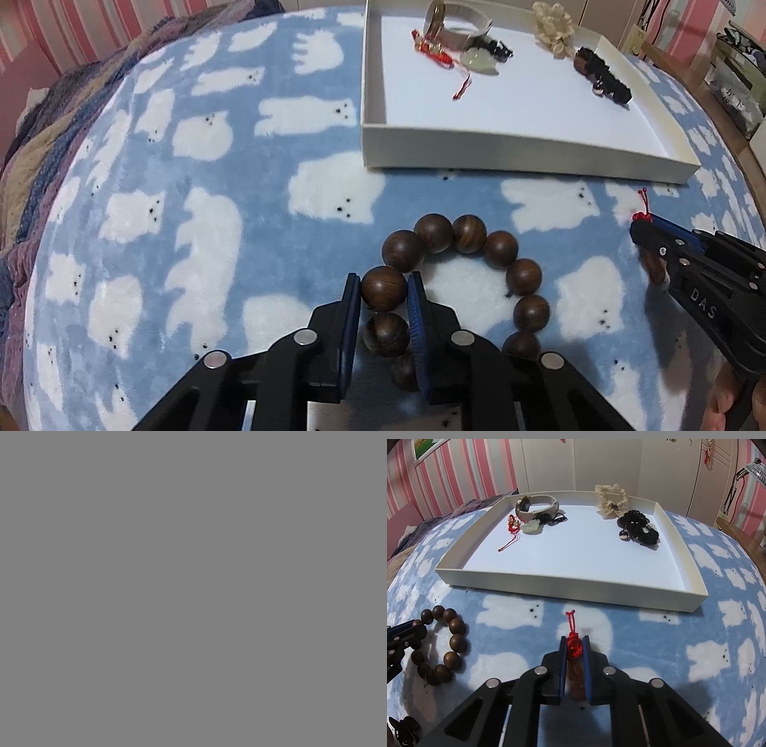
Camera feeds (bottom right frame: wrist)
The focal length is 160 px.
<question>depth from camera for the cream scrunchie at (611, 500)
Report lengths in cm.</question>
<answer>25.8 cm</answer>
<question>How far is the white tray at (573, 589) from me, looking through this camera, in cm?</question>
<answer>14.3 cm</answer>
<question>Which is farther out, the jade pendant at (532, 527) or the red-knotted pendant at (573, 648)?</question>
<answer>the jade pendant</answer>
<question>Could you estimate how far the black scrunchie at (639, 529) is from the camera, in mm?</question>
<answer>203 mm</answer>
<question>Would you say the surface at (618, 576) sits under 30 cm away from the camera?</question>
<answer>yep</answer>
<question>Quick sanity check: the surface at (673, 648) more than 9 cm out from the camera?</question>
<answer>yep</answer>
